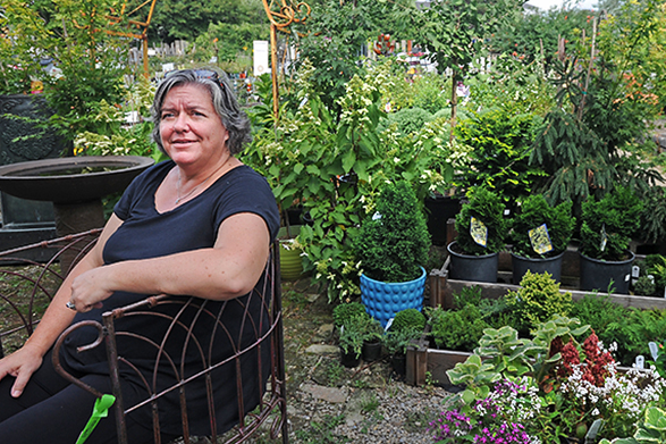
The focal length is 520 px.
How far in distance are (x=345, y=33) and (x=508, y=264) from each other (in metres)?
2.10

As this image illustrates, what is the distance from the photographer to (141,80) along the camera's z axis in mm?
4457

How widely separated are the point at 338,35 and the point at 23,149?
291cm

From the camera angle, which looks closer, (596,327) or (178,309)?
(178,309)

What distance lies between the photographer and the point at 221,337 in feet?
5.06

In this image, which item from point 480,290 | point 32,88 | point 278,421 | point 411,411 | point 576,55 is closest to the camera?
point 278,421

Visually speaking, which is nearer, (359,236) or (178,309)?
(178,309)

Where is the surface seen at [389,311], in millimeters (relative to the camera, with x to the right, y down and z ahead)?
(330, 515, 2981)

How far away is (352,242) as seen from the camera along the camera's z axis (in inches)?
128

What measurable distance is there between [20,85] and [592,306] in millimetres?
4984

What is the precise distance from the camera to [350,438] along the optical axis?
2.30 metres

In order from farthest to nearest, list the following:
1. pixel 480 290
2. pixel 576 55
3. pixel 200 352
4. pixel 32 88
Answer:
pixel 32 88 > pixel 576 55 > pixel 480 290 > pixel 200 352

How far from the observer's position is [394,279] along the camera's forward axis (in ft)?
9.73

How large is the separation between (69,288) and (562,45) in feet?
17.1

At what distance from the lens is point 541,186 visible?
3.66 meters

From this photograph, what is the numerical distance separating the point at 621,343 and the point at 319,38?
290cm

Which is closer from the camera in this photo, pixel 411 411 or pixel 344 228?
pixel 411 411

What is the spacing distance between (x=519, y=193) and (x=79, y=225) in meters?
2.95

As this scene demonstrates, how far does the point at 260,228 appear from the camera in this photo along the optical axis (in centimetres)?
140

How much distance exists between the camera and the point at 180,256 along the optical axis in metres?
1.33

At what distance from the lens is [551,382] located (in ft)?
5.86

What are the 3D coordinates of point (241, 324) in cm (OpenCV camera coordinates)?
(-27, 30, 155)

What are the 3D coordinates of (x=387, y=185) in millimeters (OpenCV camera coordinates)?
(321, -213, 3014)
